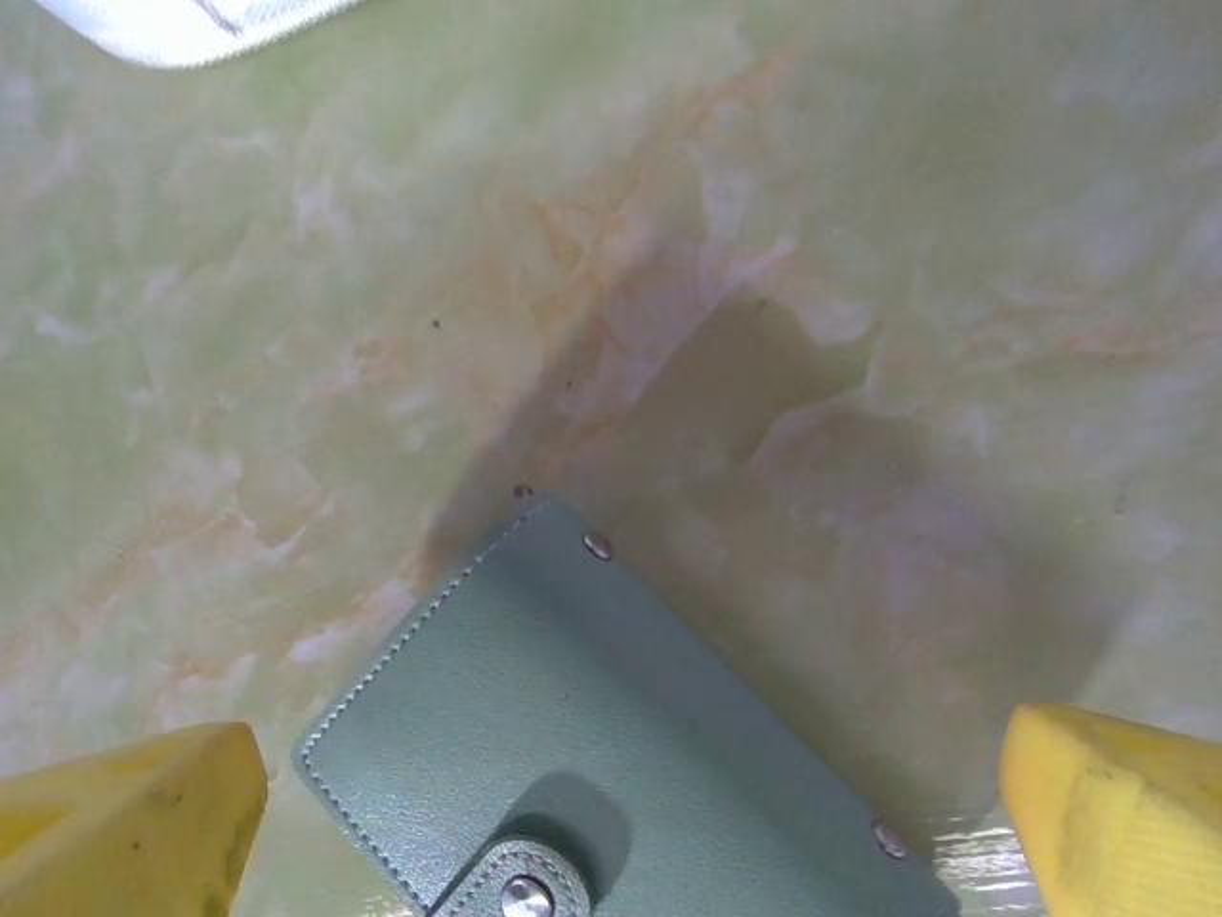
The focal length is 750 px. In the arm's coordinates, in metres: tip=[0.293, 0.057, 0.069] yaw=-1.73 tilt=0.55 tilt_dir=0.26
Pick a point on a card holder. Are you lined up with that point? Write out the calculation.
Card holder: at (573, 667)
Spot straight below the gripper: (686, 676)
Error right in the image ~ -0.019 m
Error up in the image ~ 0.002 m
Image right, in the arm's axes = (cos(yaw), sin(yaw)) = (cos(-1.73), sin(-1.73)) = (-0.159, -0.987)
Image up, in the arm's axes = (-sin(yaw), cos(yaw)) = (0.987, -0.159)
Move = error right * image right + error up * image up = -0.019 * (-0.159, -0.987) + 0.002 * (0.987, -0.159) = (0.005, 0.018) m
Target = tip + move = (0.293, 0.057) + (0.005, 0.018) = (0.298, 0.075) m
Distance to move = sqrt(0.005**2 + 0.018**2) = 0.019 m
Lined up (within 0.02 m)? 0.019 < 0.02, so yes
